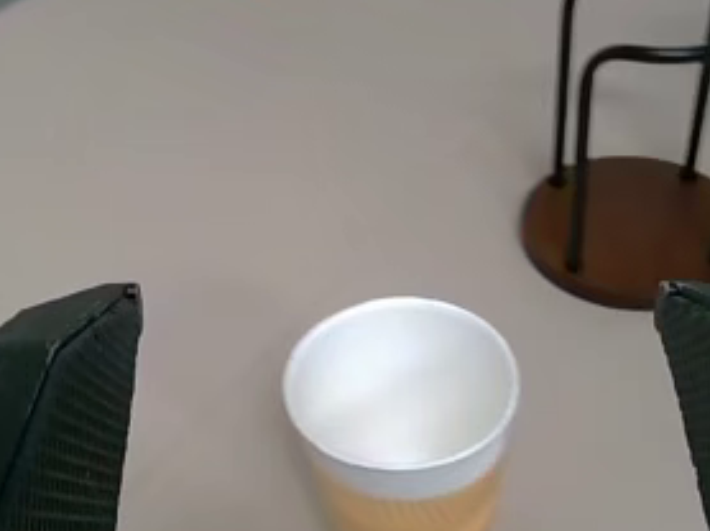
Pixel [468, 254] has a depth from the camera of 479 millimetres.
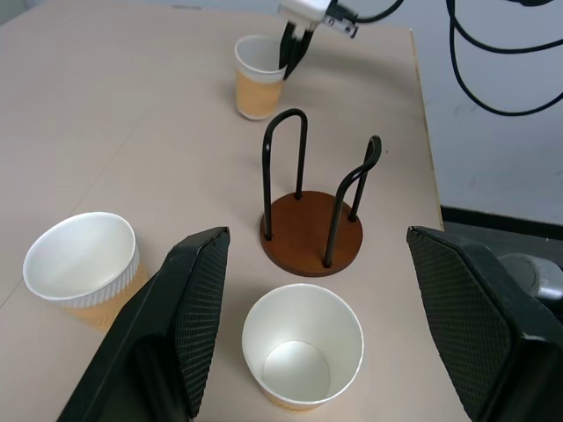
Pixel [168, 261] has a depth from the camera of 74 millimetres.
